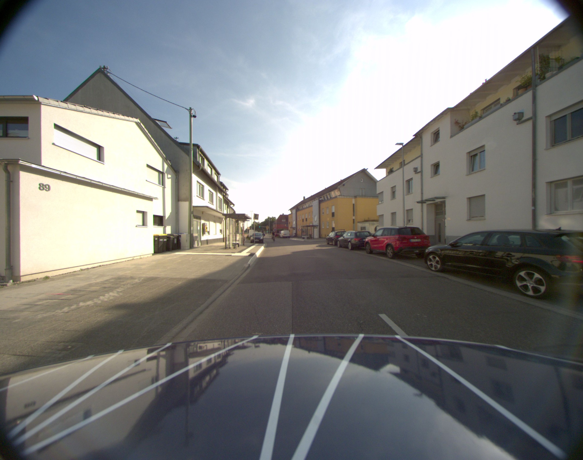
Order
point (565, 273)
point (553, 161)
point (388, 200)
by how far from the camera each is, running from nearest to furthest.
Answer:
point (565, 273)
point (553, 161)
point (388, 200)

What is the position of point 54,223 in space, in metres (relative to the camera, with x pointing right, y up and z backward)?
(-7.20, 0.26, -6.18)

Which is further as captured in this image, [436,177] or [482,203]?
[436,177]

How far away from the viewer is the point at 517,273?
452 centimetres

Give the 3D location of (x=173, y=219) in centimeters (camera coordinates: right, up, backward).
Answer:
(-840, 88, -1439)

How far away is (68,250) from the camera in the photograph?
6.57 m

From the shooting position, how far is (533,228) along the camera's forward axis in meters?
8.84

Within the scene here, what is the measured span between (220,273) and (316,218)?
40.3m

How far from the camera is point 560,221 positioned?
804cm

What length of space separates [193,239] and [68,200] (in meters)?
8.94

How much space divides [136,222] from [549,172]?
718 inches

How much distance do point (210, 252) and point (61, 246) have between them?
7205 millimetres

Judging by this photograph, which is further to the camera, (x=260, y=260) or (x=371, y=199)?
(x=371, y=199)

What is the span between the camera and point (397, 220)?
20.8 metres

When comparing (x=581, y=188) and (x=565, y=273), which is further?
(x=581, y=188)

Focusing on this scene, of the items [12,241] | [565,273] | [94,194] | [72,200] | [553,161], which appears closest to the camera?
[565,273]

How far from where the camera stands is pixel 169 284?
6.29 m

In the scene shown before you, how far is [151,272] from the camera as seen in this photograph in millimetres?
7534

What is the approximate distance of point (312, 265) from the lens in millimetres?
9095

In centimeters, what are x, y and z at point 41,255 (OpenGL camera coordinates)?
(-714, -67, -583)

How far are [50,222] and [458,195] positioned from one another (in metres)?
19.1

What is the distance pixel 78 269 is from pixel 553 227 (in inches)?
701

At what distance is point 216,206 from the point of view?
23.5 meters
